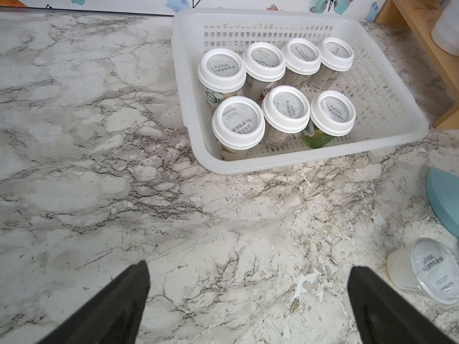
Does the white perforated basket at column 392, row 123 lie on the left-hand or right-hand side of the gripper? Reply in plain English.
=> With respect to the fingers, the white perforated basket is located on the right.
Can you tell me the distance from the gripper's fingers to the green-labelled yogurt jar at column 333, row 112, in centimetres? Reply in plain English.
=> The green-labelled yogurt jar at column 333, row 112 lies roughly 28.2 centimeters from the fingertips.
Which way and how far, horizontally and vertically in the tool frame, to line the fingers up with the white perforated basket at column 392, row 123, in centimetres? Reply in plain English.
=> The alignment correction needed for the white perforated basket at column 392, row 123 in the gripper frame is 22.6 centimeters to the right and 3.1 centimeters down.
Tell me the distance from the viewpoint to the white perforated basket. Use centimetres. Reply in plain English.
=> The z-distance from the camera to the white perforated basket is 34.4 centimeters.
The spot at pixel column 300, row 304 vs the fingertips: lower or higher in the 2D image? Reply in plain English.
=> In the 2D image, the spot at pixel column 300, row 304 appears lower than the fingertips.
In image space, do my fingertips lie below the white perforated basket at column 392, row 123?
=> Yes.
